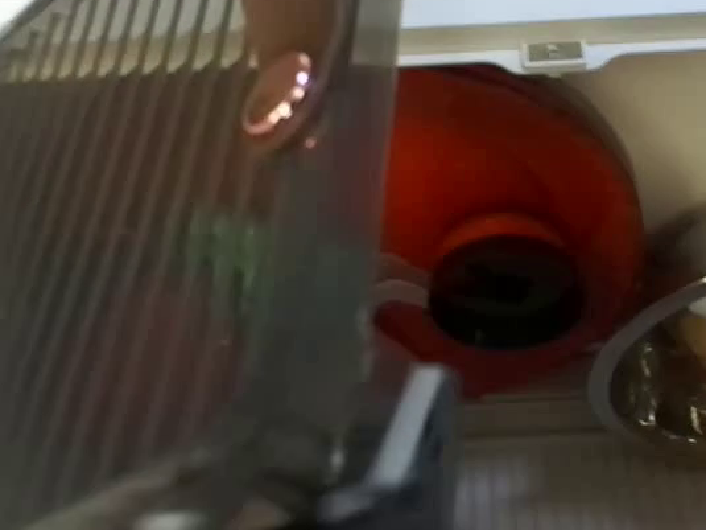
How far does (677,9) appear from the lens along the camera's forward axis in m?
0.310

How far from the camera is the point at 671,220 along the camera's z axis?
425 mm

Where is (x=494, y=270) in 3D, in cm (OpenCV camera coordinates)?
(6.2, 0.2, 42.5)

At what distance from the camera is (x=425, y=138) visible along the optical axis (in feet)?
1.290

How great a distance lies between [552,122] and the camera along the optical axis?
360 mm

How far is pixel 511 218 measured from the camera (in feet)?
1.357

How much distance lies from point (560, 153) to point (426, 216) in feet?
0.245

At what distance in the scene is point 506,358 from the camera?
1.485 ft

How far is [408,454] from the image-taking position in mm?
127

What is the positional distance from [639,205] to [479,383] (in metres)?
0.127

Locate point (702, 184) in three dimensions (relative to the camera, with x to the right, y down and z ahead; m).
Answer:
(0.153, -0.036, 0.407)

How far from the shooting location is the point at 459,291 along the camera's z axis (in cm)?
43.5

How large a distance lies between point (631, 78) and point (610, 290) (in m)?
0.105

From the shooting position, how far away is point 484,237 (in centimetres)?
41.5

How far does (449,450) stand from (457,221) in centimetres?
29.6

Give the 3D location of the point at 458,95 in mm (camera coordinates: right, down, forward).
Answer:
(39, -63, 360)
